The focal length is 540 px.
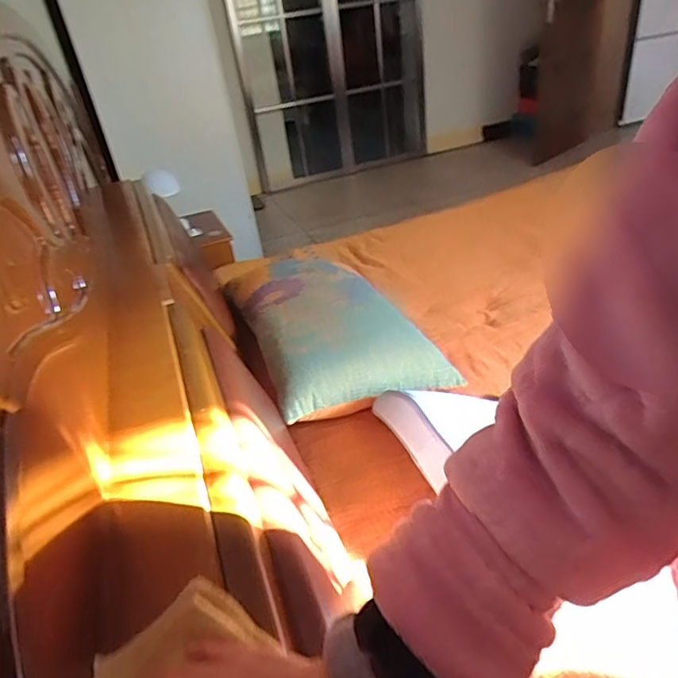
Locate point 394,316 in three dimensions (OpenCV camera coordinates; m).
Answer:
(0.122, -0.050, 1.189)

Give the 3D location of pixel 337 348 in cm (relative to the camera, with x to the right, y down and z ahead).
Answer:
(-0.2, 2.0, 106.8)

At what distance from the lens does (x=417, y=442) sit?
2.795 ft

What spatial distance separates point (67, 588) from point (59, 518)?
8.5 centimetres

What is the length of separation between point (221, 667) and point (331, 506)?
56.9cm

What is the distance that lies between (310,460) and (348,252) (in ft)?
2.996

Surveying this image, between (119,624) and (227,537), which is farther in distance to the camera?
(227,537)

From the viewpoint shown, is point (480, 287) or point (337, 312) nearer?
point (337, 312)

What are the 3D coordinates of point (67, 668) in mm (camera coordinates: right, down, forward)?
(-210, 255, 416)

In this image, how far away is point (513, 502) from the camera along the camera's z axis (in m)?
0.302

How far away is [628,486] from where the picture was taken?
276 millimetres

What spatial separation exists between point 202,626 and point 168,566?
10.2 centimetres

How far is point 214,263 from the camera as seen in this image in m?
1.872

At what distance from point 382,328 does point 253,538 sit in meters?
0.670

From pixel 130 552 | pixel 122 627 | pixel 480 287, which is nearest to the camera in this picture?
pixel 122 627

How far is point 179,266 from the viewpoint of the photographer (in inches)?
45.80

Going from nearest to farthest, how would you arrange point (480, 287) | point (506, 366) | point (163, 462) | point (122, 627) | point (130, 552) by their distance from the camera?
point (122, 627) → point (130, 552) → point (163, 462) → point (506, 366) → point (480, 287)

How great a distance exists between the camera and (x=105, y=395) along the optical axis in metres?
0.644

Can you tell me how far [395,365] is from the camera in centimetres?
107.0

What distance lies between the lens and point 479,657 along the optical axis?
0.985ft

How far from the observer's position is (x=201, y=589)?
0.433 meters

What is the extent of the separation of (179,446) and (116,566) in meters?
0.144
